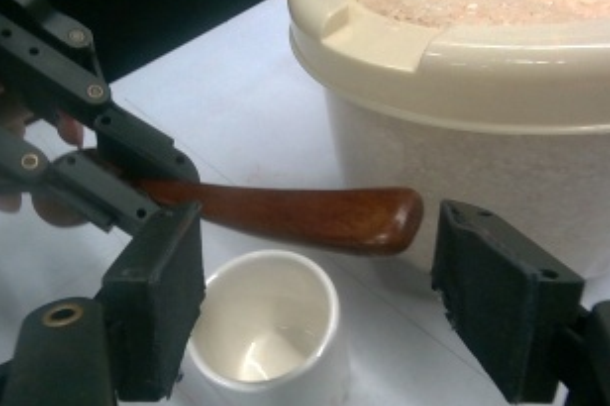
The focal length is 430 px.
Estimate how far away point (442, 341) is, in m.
0.22
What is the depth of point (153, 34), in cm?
100.7
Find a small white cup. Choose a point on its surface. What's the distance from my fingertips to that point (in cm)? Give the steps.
Where the fingertips would meet: pixel (314, 232), depth ≈ 11.2 cm
Small white cup: pixel (268, 349), depth ≈ 22.1 cm
Ahead = object depth - fingertip depth = 22.1 - 11.2 = 10.9 cm
Right of the fingertips ≈ -1.5 cm
Down from the fingertips ≈ 6.7 cm
Straight-line distance = √(ahead² + right² + down²) = √(10.9² + (-1.5)² + 6.7²) = 12.9 cm
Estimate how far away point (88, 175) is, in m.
0.13
